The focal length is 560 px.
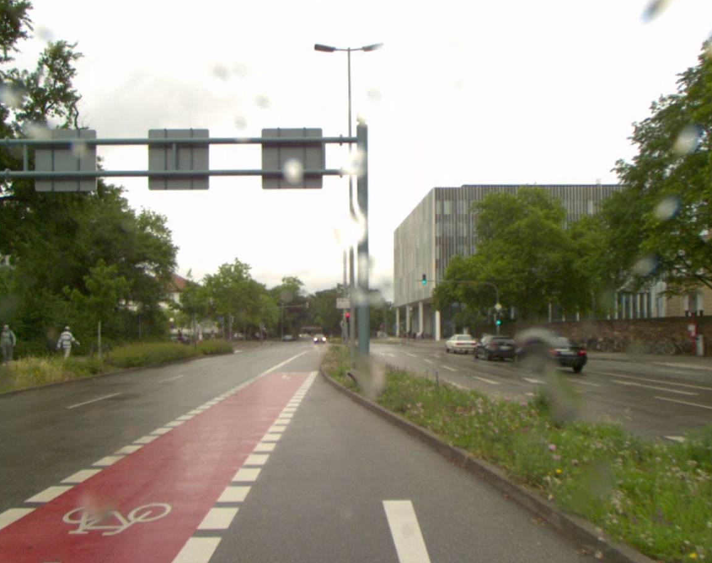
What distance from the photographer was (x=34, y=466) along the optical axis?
22.5 feet

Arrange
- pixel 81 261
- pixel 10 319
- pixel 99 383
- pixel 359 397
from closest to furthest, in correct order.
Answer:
pixel 359 397
pixel 99 383
pixel 10 319
pixel 81 261

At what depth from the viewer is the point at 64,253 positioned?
3643cm

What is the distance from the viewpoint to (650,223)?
2713 centimetres

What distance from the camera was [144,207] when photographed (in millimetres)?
58045

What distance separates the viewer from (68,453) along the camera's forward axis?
761cm

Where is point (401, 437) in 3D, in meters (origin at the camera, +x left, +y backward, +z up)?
(-0.64, -8.29, -2.35)

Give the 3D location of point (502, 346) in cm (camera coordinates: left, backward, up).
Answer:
(-790, -3180, -372)

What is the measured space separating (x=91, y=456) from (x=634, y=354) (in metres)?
35.7

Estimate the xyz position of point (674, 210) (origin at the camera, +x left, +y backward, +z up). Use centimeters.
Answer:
(-1387, -2673, 300)

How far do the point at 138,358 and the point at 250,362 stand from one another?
6.43m

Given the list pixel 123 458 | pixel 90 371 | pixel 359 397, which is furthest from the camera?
pixel 90 371

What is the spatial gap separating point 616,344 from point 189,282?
94.4 ft

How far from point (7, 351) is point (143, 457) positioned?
20253 mm

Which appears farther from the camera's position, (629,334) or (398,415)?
(629,334)

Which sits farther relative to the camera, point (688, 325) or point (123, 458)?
point (688, 325)

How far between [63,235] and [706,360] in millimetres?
35003

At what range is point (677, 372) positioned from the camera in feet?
80.9

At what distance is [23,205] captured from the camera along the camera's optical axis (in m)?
29.2

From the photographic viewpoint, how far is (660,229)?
88.8ft

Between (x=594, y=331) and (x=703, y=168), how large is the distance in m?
17.3

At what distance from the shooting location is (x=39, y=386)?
1606cm

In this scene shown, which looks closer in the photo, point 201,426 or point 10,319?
point 201,426
